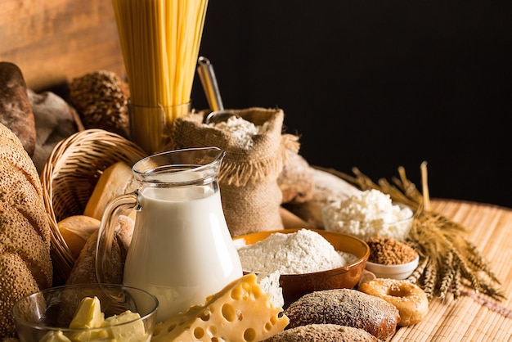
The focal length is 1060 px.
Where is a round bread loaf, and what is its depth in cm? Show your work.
Pixel: (345, 312)
Endpoints: (289, 306), (399, 317)
Span in pixels = √((399 − 289)² + (317 − 306)²) = 111 px
Actual span ≈ 13.5 cm
Distance = focal length × actual span ÷ span in pixels = 1060 × 13.5 ÷ 111 = 128.9 cm
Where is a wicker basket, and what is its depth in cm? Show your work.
Pixel: (78, 182)
Endpoints: (54, 283), (101, 129)
Span in pixels = √((101 − 54)² + (283 − 129)²) = 161 px
Actual span ≈ 23.0 cm
Distance = focal length × actual span ÷ span in pixels = 1060 × 23.0 ÷ 161 = 151.4 cm
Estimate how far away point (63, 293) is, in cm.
118.5
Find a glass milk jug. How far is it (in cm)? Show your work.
Pixel: (174, 231)
Endpoints: (168, 317), (177, 150)
Span in pixels = √((177 − 168)² + (317 − 150)²) = 167 px
Actual span ≈ 19.5 cm
Distance = focal length × actual span ÷ span in pixels = 1060 × 19.5 ÷ 167 = 123.8 cm
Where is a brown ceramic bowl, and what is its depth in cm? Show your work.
Pixel: (321, 277)
Endpoints: (235, 240), (366, 264)
Span in pixels = √((366 − 235)² + (264 − 240)²) = 133 px
Actual span ≈ 17.3 cm
Distance = focal length × actual span ÷ span in pixels = 1060 × 17.3 ÷ 133 = 137.9 cm
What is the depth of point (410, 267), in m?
1.487
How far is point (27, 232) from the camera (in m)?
1.248
